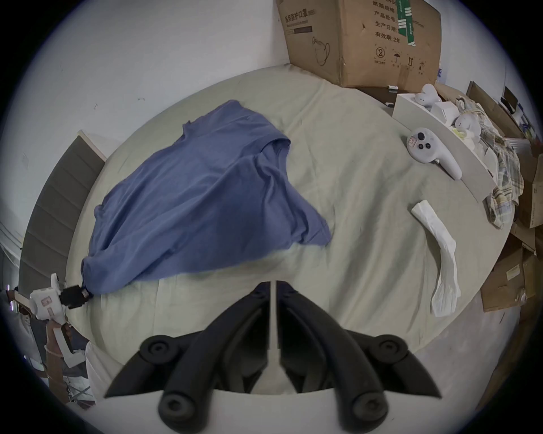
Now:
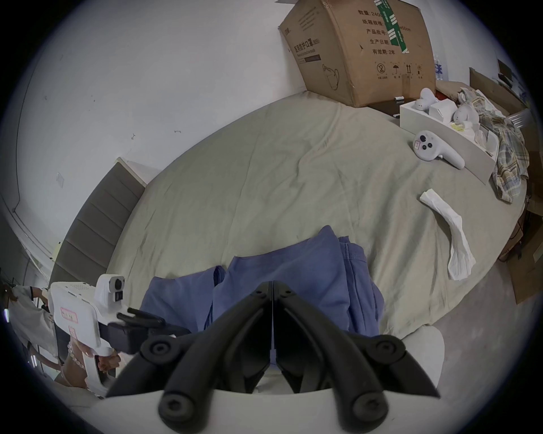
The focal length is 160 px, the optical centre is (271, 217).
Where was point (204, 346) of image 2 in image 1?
on the gripper
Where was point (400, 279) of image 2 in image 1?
[376, 312]
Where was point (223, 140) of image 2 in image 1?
[186, 109]
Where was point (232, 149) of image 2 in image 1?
[193, 119]
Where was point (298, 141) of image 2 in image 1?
[269, 116]
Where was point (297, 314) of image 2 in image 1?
on the gripper
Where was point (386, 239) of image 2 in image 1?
[366, 260]
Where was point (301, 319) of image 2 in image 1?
on the gripper
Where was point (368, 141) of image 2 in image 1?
[355, 127]
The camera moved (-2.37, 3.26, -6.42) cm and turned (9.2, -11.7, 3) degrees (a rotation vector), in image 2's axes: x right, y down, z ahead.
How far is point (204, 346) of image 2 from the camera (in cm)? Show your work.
Match in image 1: it moves with the camera, so can't triangulate
Depth by eye ≈ 4.3 cm
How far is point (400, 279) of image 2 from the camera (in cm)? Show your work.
Match in image 1: (376, 312)
Lens distortion: too large to triangulate
Depth by eye ≈ 14.6 cm
